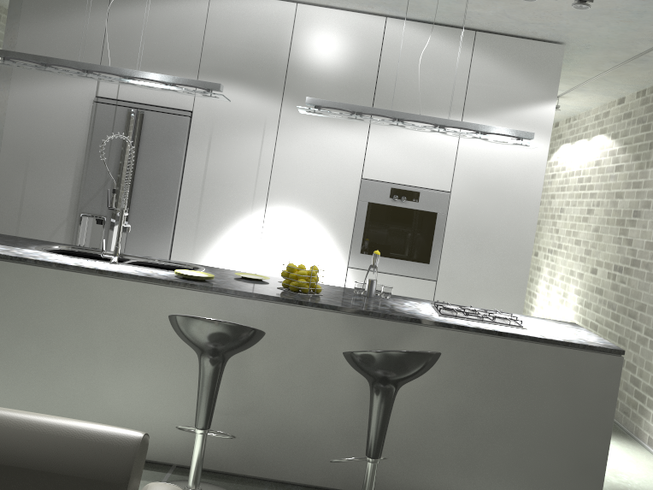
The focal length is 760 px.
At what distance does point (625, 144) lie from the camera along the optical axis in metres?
7.26

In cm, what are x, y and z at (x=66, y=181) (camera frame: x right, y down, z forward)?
(-202, -49, 594)

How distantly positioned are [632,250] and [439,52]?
259cm

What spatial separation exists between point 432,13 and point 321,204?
1.66 metres

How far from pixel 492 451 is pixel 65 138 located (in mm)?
3959

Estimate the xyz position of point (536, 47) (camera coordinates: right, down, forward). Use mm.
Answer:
(1623, -1527, 5752)

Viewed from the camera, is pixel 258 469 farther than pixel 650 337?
No

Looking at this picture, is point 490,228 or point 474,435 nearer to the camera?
point 474,435

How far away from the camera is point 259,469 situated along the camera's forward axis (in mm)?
4074

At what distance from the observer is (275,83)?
19.1ft

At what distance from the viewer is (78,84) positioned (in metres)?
5.89

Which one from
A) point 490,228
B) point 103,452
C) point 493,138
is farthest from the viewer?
point 490,228

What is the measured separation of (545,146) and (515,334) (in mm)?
2298

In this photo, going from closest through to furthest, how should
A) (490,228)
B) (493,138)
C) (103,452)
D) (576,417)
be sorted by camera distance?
(103,452) < (576,417) < (493,138) < (490,228)

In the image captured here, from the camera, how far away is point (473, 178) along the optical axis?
5.83m

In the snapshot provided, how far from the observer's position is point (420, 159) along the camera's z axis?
19.1 ft

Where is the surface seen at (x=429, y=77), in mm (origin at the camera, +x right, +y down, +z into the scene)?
(797, -1296, 5792)

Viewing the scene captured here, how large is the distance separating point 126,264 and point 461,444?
2106 mm

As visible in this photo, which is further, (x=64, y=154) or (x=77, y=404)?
(x=64, y=154)

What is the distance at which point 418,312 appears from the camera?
4.23 metres

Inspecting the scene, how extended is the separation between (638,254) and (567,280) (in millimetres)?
1989

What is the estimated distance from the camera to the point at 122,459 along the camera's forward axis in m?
2.39

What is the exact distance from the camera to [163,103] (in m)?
5.88
